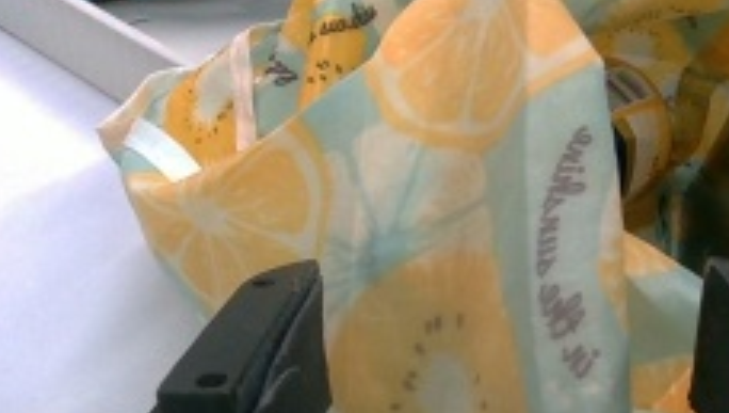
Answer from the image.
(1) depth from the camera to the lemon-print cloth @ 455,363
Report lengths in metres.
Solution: 0.102
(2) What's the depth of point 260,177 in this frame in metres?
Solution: 0.132
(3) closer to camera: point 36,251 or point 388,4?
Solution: point 388,4
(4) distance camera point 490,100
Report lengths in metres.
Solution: 0.096
